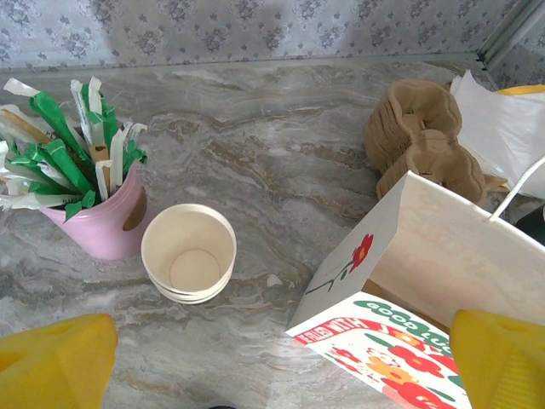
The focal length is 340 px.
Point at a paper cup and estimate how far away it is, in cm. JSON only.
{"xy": [190, 240], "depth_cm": 39.4}
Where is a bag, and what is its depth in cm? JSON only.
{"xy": [439, 256], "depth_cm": 32.8}
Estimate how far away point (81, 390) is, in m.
0.079
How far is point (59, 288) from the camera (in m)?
0.426
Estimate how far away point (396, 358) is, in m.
0.309
